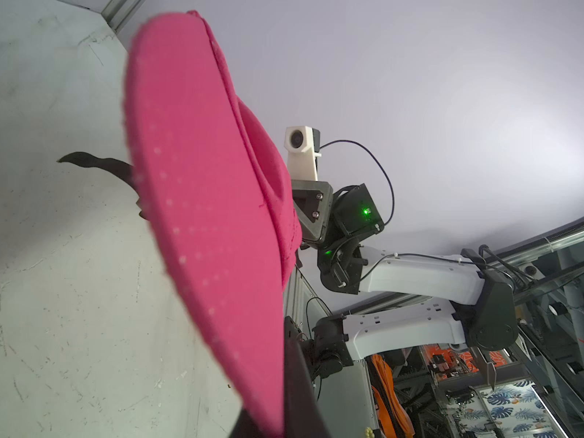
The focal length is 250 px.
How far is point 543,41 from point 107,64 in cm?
86.6

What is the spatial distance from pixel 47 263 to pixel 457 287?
55.0cm

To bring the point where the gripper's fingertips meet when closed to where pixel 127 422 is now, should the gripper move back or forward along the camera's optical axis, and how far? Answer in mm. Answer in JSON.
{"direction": "forward", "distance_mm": 152}

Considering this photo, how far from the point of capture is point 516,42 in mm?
520

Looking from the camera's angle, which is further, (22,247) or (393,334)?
(393,334)

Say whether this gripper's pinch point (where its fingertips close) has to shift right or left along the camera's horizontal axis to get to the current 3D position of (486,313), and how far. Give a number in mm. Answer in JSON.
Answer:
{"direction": "right", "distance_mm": 309}

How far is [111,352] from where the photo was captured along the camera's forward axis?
0.261 metres

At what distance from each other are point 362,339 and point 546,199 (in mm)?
617

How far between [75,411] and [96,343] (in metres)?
0.055

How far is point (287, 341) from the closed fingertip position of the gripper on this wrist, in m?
0.009

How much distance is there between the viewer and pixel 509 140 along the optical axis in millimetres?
605

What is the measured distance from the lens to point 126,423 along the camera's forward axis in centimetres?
24.7

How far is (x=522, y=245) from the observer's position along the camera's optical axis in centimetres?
72.0

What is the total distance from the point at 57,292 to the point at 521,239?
1006mm

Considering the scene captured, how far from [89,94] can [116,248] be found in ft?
0.829

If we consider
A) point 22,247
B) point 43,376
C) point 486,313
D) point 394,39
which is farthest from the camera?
point 394,39

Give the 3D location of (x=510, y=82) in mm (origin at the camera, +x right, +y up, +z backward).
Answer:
(476, 280, -552)

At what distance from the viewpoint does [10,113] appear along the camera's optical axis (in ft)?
0.877

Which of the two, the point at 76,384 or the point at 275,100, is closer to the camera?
the point at 76,384

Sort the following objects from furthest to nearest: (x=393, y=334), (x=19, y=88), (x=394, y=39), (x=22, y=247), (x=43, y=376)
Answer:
(x=394, y=39)
(x=393, y=334)
(x=19, y=88)
(x=22, y=247)
(x=43, y=376)

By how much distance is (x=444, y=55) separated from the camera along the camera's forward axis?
54.1 centimetres

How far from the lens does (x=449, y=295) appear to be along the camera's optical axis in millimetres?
417

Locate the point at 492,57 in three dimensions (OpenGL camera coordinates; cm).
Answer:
(42.4, 32.2, -53.4)

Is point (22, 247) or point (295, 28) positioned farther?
point (295, 28)

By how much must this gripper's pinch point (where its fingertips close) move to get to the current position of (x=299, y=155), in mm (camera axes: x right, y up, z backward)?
(14, 131, -239)

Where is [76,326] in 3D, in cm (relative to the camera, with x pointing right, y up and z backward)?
(-22.1, -10.3, -24.4)

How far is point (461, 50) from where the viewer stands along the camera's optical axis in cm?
53.5
